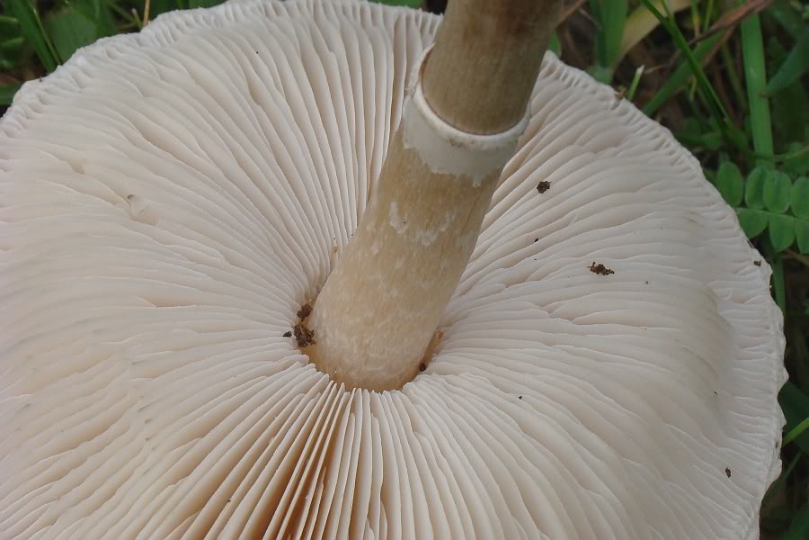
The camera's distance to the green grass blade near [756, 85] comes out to 21.0cm.
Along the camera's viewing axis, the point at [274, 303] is 15.1cm out.
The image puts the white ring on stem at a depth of 12.7cm.
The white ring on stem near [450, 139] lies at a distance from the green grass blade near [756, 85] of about 10.4cm.
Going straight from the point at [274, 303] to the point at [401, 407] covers 2.2cm.
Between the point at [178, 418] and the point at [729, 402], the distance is 7.2cm.
